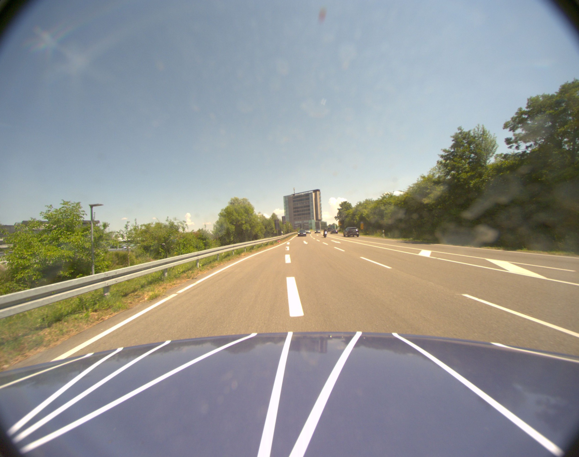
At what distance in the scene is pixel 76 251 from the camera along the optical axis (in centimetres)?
1091

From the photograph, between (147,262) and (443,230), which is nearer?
(147,262)

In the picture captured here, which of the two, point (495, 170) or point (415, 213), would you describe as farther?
point (415, 213)

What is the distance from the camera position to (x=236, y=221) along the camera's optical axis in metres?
39.4

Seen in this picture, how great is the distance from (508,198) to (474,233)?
12.0 ft

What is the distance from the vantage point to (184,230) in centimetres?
2125

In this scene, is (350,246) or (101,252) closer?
(101,252)

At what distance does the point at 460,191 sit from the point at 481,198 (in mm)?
2836

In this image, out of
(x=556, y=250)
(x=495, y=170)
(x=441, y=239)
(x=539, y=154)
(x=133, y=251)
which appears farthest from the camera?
(x=441, y=239)

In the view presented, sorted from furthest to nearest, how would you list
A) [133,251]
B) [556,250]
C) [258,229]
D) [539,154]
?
[258,229] → [133,251] → [539,154] → [556,250]

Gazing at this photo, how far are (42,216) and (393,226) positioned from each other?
37.1m

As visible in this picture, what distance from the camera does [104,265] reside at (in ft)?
43.1

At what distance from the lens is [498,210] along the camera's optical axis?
51.4 feet

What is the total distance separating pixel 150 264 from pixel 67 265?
23.8 feet

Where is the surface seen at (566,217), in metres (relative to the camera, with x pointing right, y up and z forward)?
(16.64, 0.82, 12.27)

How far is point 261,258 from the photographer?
12.1m

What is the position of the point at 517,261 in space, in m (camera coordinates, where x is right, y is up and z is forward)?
(9.90, -1.34, 8.86)

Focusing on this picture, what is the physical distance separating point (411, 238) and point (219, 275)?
24062 mm

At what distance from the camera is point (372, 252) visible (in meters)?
12.9

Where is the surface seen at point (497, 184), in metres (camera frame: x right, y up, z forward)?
(16.76, 3.77, 16.44)

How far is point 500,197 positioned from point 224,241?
117 feet

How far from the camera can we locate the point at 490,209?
15780 millimetres

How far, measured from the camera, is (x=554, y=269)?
7.23 metres
